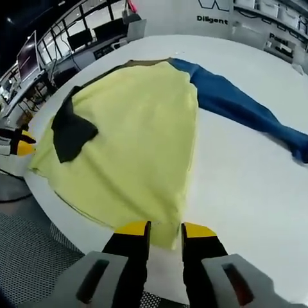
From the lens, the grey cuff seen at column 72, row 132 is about 21 cm away.
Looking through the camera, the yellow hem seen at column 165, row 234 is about 11 cm away.
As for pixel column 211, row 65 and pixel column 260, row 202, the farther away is pixel column 211, row 65.
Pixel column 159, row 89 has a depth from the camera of 24 cm.
